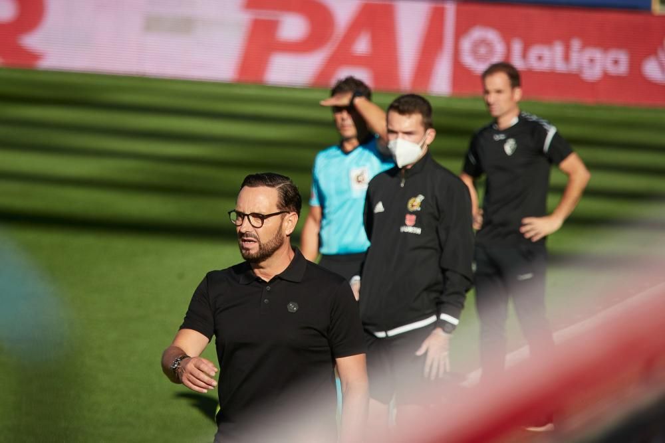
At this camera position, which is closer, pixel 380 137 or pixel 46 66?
pixel 380 137

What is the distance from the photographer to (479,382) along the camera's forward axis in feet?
8.75

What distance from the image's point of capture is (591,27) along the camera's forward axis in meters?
39.0

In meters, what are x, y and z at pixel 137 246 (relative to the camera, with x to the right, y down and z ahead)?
(-1.99, 0.26, 18.55)

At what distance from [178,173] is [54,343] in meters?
10.6

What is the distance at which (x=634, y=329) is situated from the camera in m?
2.45

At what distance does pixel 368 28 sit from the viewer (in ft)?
129

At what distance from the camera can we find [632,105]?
38937 mm

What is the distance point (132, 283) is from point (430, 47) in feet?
78.2

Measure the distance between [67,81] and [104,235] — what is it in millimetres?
17803

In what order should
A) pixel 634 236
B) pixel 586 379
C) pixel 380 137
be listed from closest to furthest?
1. pixel 586 379
2. pixel 380 137
3. pixel 634 236

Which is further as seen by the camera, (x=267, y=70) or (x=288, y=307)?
(x=267, y=70)

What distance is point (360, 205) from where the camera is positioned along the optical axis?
11.1 metres

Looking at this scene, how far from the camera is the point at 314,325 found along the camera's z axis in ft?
22.2

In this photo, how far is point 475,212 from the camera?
12.4 metres

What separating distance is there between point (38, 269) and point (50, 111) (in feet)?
45.9

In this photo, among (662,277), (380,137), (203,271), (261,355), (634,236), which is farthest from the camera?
(634,236)

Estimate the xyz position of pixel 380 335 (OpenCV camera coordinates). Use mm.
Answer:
(255, 602, 9617)

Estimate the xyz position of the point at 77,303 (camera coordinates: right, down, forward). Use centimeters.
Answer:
(-217, 70, 1550)

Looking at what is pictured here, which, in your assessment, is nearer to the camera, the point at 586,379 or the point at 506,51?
the point at 586,379

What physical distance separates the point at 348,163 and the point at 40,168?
13.5m

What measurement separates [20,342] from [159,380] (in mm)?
1469

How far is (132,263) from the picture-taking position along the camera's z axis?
17.6 m
